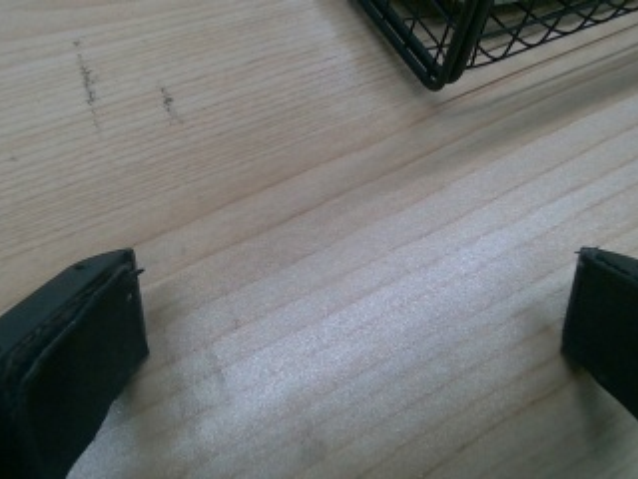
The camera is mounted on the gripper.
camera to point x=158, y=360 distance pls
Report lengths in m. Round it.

0.10 m.

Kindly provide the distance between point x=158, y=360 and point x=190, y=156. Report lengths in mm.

56 mm.

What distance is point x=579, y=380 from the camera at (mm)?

96 mm.

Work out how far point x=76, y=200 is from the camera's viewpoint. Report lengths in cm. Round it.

11 cm.

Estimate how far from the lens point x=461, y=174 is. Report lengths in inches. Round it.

5 in.

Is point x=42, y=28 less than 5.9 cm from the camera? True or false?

False.

